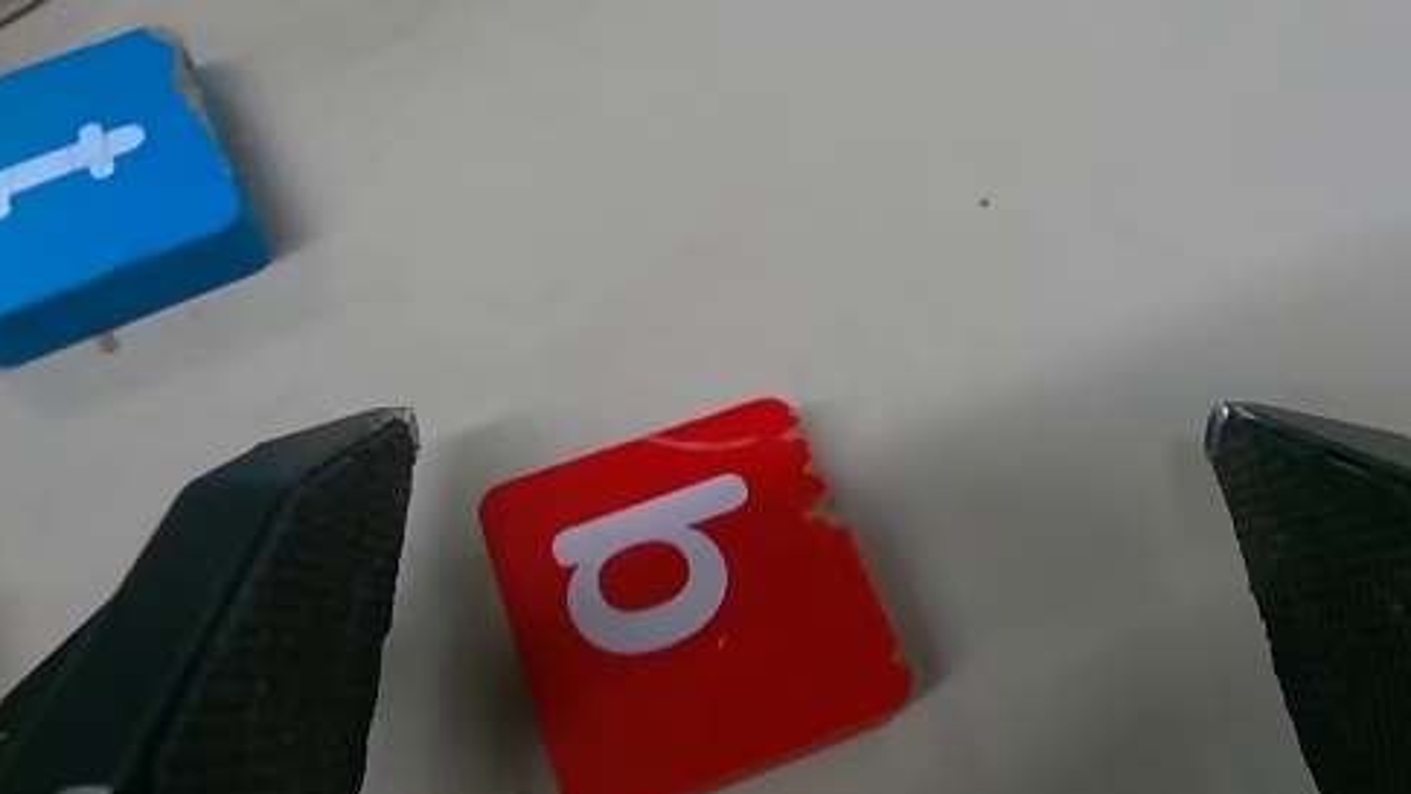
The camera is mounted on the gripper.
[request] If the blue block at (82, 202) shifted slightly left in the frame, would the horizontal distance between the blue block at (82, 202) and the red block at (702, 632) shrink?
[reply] No
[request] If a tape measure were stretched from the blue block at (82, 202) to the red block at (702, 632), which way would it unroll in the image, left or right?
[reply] Right
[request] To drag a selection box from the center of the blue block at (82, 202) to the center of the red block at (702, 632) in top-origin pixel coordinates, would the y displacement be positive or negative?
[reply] Positive
